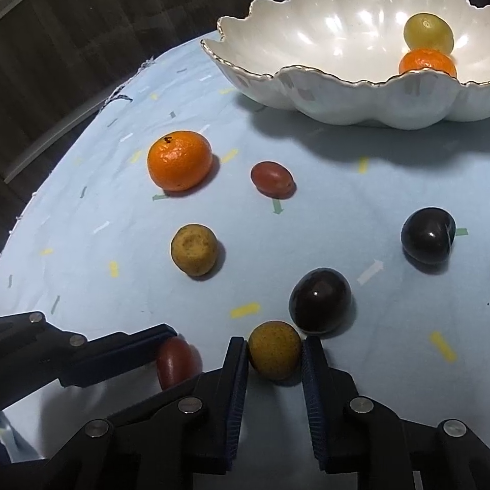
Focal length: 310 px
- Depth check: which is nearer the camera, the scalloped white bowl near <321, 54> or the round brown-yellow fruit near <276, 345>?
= round brown-yellow fruit
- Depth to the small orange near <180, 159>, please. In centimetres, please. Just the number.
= 18.7
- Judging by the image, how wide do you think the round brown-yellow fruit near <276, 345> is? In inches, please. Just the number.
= 0.8
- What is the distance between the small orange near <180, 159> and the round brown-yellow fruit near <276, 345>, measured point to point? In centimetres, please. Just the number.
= 13.7
